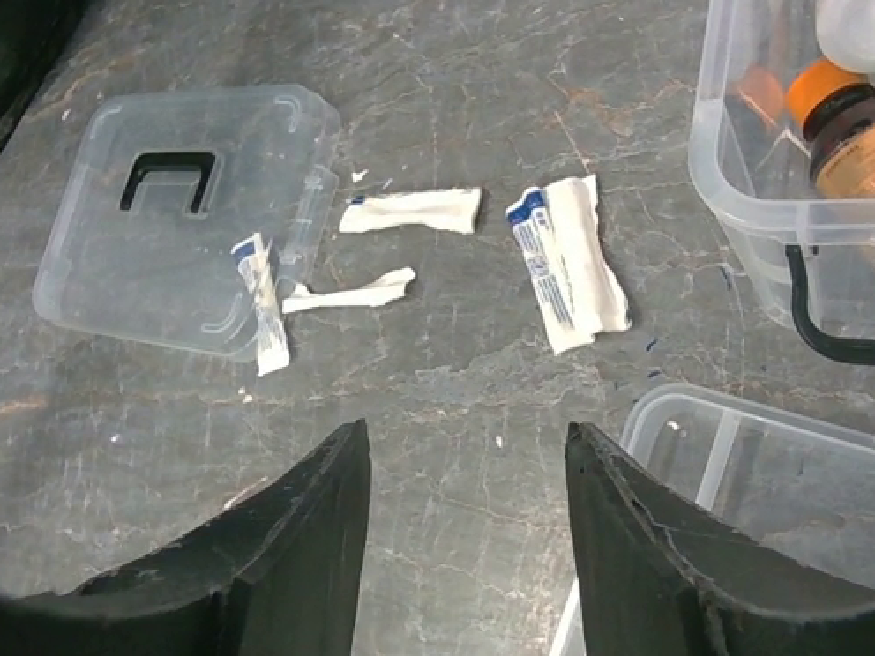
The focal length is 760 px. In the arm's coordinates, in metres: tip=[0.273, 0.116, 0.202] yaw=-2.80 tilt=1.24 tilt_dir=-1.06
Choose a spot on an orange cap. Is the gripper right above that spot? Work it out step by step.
Orange cap: pixel (822, 80)
Going straight down, the gripper lands at: (679, 520)
Offset right in the image ~ 0.078 m
Offset up in the image ~ 0.161 m
Image right, in the arm's axes = (cos(yaw), sin(yaw)) = (cos(-2.80), sin(-2.80)) = (-0.942, -0.335)
Image up, in the arm's axes = (-sin(yaw), cos(yaw)) = (0.335, -0.942)
Move = offset right * image right + offset up * image up = 0.078 * (-0.942, -0.335) + 0.161 * (0.335, -0.942) = (-0.020, -0.178) m
New position = tip + move = (0.273, 0.116) + (-0.020, -0.178) = (0.253, -0.062) m
Distance to move = sqrt((-0.020)**2 + (-0.178)**2) = 0.179 m
Lined up (within 0.02 m)? 0.179 >= 0.02, so no
